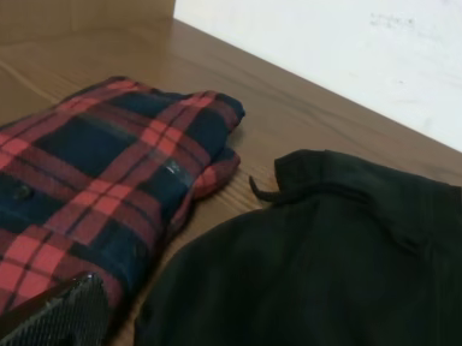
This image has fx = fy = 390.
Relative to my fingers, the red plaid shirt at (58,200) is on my left.
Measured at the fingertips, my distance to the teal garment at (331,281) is 6.5 in.
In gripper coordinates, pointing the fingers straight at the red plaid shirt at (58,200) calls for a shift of 5.4 in to the left and 2.3 in down.
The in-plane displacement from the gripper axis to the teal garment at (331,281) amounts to 1.2 in to the right and 4.4 in down.
